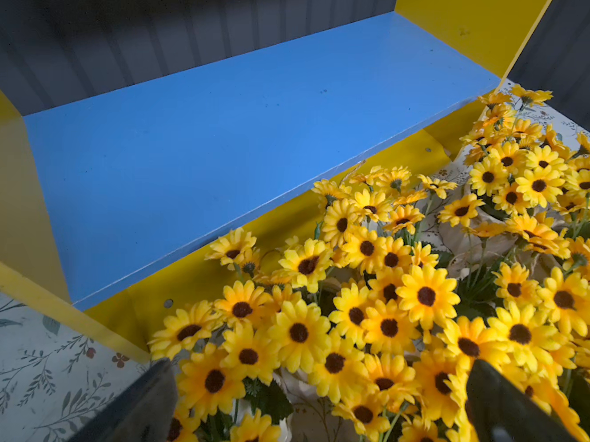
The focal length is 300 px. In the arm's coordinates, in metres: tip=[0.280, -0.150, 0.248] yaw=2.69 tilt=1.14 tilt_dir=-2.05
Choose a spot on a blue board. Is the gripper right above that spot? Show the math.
Blue board: pixel (170, 158)
Where the gripper would land: (300, 429)
Offset right in the picture ~ -0.126 m
Offset up in the picture ~ 0.175 m
Picture right, in the arm's axes = (cos(yaw), sin(yaw)) = (cos(2.69), sin(2.69)) = (-0.900, 0.436)
Picture up, in the arm's axes = (-sin(yaw), cos(yaw)) = (-0.436, -0.900)
Move = offset right * picture right + offset up * picture up = -0.126 * (-0.900, 0.436) + 0.175 * (-0.436, -0.900) = (0.037, -0.212) m
New position = tip + move = (0.280, -0.150) + (0.037, -0.212) = (0.317, -0.362) m
Length of the move = sqrt(0.037**2 + (-0.212)**2) = 0.215 m
Lined up (within 0.02 m)? 0.215 >= 0.02, so no
